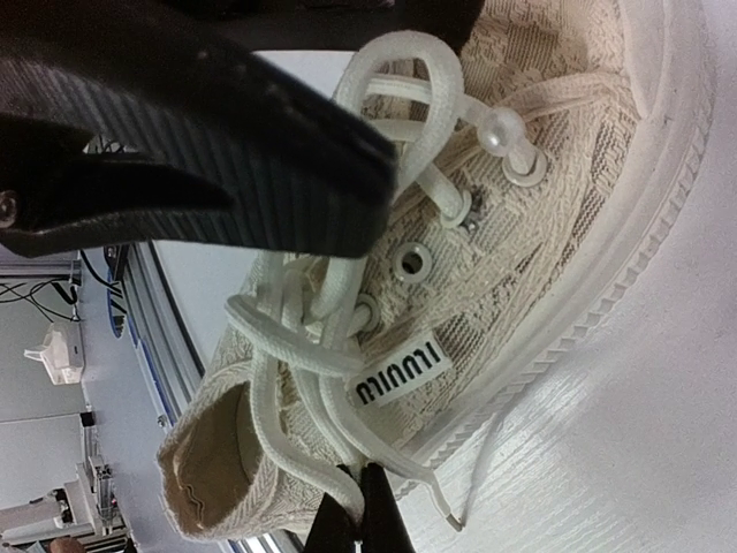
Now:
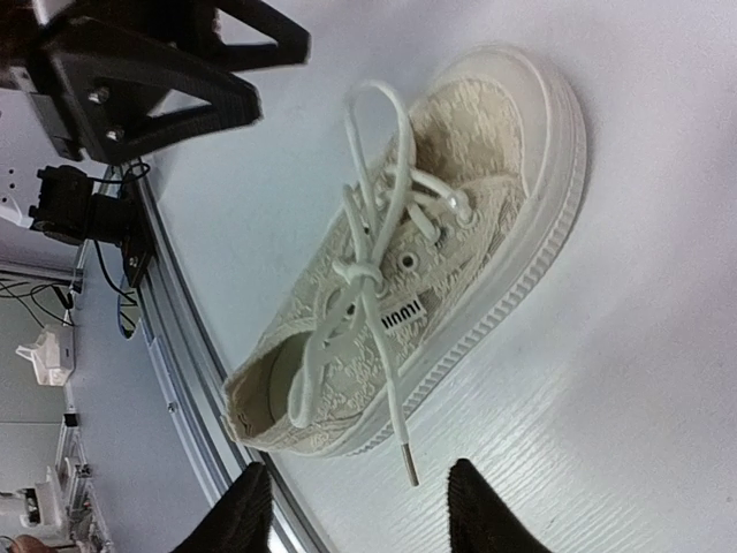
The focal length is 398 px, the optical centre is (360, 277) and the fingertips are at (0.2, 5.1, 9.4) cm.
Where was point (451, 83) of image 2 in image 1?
out of view
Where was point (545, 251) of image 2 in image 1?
[661, 222]
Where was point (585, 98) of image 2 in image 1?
out of view
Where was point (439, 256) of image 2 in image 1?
[472, 248]
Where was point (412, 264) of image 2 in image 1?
[421, 268]
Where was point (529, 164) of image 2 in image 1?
[641, 48]
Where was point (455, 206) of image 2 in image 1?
[498, 142]
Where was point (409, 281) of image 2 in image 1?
[416, 302]
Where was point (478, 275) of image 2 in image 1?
[553, 282]
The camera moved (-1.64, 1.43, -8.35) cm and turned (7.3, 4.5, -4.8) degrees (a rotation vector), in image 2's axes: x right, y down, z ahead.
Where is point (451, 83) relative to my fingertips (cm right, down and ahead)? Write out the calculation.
Match in image 1: out of view, so can't triangulate
Depth ~ 16.8 cm
Right of the camera ~ 4.3 cm
Down from the camera ~ -9.1 cm
Offset = (right, down, depth) - fingertips = (4.3, -9.1, 16.8) - (0.2, 5.1, 9.4) = (4.1, -14.2, 7.4) cm
Between the fingers? no
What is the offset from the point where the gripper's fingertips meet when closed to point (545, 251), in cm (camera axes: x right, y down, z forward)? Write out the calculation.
Match in image 1: (661, 222)
Lens distortion: too large to triangulate
Depth ~ 16.8 cm
Right of the camera ~ 8.5 cm
Down from the camera ~ -1.2 cm
Offset = (right, down, depth) - fingertips = (8.5, -1.2, 16.8) - (0.2, 5.1, 9.4) = (8.3, -6.3, 7.4) cm
Between the fingers? no
